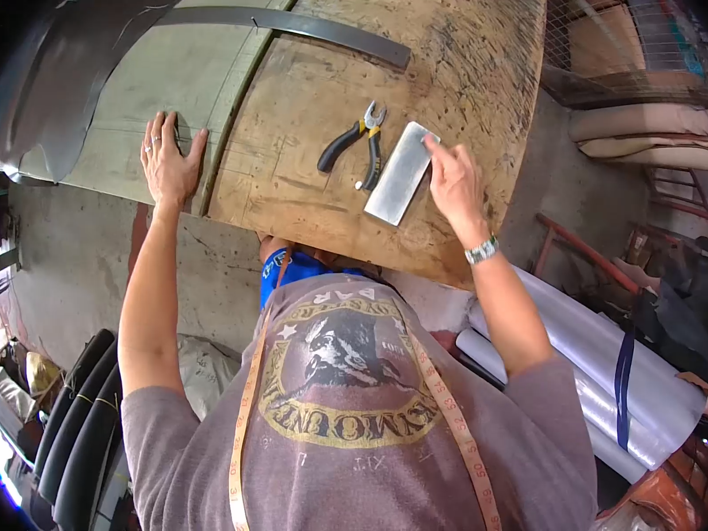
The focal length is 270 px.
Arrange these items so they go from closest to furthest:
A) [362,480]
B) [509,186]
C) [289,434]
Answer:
[362,480] < [289,434] < [509,186]

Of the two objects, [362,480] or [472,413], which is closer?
[362,480]

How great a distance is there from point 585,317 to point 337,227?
0.997 m

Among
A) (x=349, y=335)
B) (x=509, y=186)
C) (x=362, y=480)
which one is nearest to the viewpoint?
(x=362, y=480)

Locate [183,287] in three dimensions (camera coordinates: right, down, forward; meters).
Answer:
(-0.905, 0.105, 1.237)

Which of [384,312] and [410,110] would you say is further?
[410,110]

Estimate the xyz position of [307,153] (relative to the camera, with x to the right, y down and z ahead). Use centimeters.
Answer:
(-7.9, -18.8, 42.6)

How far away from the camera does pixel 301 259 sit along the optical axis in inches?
24.78

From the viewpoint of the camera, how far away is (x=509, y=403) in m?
0.231

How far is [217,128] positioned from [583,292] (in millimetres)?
1991

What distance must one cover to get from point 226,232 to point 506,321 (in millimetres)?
1207

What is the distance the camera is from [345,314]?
31.3cm

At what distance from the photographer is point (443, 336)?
1516 millimetres

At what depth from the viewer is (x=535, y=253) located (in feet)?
4.956

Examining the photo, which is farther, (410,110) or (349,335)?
(410,110)

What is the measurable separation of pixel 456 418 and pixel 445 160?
1.147 ft

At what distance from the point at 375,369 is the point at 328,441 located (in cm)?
9.2

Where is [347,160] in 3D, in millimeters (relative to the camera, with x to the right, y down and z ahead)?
(-13, -179, 440)

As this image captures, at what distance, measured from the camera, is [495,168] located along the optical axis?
0.479 meters

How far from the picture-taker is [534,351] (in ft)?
0.957

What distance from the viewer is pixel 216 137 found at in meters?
0.370

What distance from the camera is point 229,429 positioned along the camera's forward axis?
207 millimetres

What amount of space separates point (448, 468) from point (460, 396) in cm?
10.2
